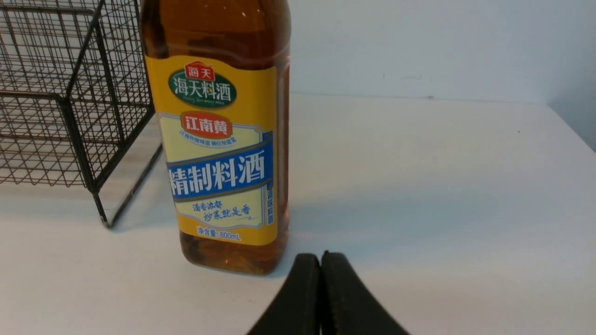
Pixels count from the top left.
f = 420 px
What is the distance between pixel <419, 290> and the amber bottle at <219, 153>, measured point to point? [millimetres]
A straight line from pixel <419, 290> to the amber bottle at <219, 153> would be 182 mm long.
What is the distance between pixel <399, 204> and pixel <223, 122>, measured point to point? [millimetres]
A straight line from pixel <399, 204> to pixel <223, 122> would be 216 mm long.
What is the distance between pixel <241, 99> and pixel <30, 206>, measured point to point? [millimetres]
A straight line from pixel <241, 99> to pixel <30, 206> would be 262 mm long.
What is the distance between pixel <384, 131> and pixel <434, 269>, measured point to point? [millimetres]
A straight line from pixel <384, 131> to pixel <434, 269> would be 221 mm long.
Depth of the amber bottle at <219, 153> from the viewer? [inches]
In this image, the depth of the amber bottle at <219, 153> is roughly 10.1 in.
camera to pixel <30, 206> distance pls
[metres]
In camera coordinates, pixel <30, 206> has a depth of 0.375 m.
